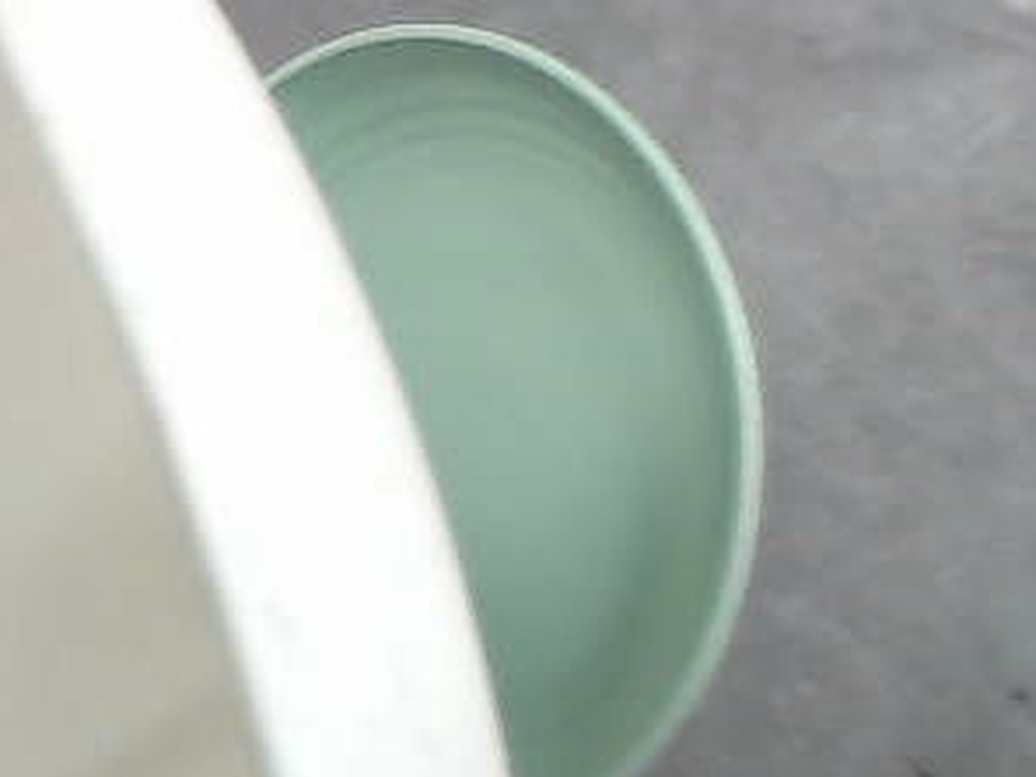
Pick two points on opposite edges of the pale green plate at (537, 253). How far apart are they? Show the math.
Actual span ≈ 16.9 cm
Edges: (448, 24), (685, 716)
Apparent span = √((685 − 448)² + (716 − 24)²) = 731 px
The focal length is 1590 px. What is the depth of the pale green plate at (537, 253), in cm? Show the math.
Distance from the camera = focal length × actual span ÷ apparent span = 1590 × 16.9 ÷ 731 = 36.8 cm
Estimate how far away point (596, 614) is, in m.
0.38
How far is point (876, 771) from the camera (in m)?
0.48
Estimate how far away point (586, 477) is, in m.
0.39
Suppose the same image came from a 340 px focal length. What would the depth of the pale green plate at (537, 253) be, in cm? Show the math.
Distance from the camera = focal length × actual span ÷ apparent span = 340 × 16.9 ÷ 731 = 7.9 cm
